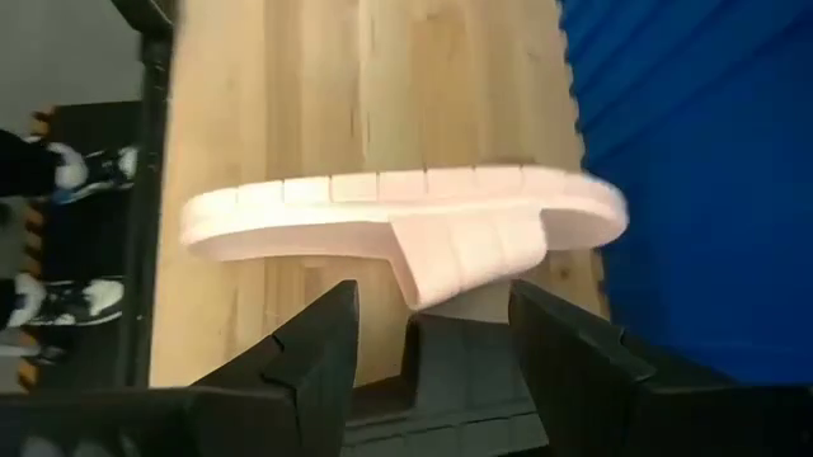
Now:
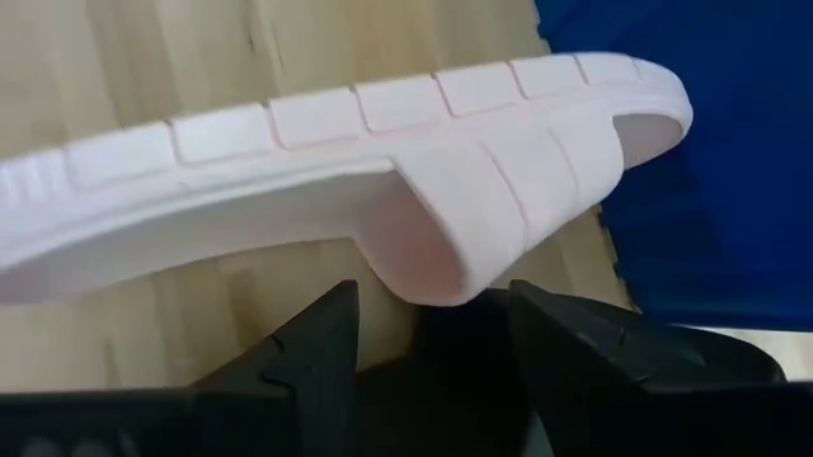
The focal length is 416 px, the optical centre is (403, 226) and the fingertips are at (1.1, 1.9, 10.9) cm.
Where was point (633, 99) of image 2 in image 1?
[558, 199]
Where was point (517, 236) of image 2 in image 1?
[449, 277]
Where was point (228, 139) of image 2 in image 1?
[307, 193]
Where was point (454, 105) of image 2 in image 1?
[431, 191]
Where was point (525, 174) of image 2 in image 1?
[465, 238]
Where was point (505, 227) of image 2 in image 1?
[444, 269]
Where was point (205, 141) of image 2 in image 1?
[296, 193]
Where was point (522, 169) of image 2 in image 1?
[464, 235]
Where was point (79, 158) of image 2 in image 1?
[242, 192]
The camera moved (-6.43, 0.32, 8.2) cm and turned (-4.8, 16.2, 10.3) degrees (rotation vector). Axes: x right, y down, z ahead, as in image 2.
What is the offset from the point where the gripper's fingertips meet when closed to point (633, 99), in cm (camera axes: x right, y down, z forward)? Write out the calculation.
Same point in image 1: (558, 199)
Lens distortion: small
Corrected for the turn = (558, 199) rotated by (4.8, -16.2, -10.3) degrees = (425, 151)
Shift in x = 425 - 633 = -208 px
Pixels from centre = 425 - 403 = 22 px
Depth = (focal length * move right - pixels from centre * move ahead) / shift = (416 * (-6.43) - 22 * 8.2) / (-208) = (-2674.88 - 180.4) / (-208) = -2855.28 / (-208) = 13.7 cm
Right of the camera = (x - centre x) * depth / focal length = (633 - 403) * 13.7 / 416 = 7.6 cm
Down from the camera = (y - centre y) * depth / focal length = (99 - 226) * 13.7 / 416 = -4.2 cm
Offset = (right, down, depth) - fingertips = (7.6, -4.2, 13.7) - (1.1, 1.9, 10.9) = (6.5, -6.1, 2.8) cm
If I closed now, would that point be between the fingertips? no
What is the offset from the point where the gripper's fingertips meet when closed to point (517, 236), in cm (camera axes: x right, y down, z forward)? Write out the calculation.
Same point in image 1: (449, 277)
Lens distortion: small
Corrected for the turn = (449, 277) rotated by (4.8, -16.2, -10.3) degrees = (336, 244)
Shift in x = 336 - 517 = -181 px
Pixels from centre = 336 - 403 = -67 px
Depth = (focal length * move right - pixels from centre * move ahead) / shift = (416 * (-6.43) - (-67) * 8.2) / (-181) = (-2674.88 - (-549.4)) / (-181) = -2125.48 / (-181) = 11.7 cm
Right of the camera = (x - centre x) * depth / focal length = (517 - 403) * 11.7 / 416 = 3.2 cm
Down from the camera = (y - centre y) * depth / focal length = (236 - 226) * 11.7 / 416 = 0.3 cm
Offset = (right, down, depth) - fingertips = (3.2, 0.3, 11.7) - (1.1, 1.9, 10.9) = (2.1, -1.6, 0.8) cm
If I closed now, would that point be between the fingertips? maybe
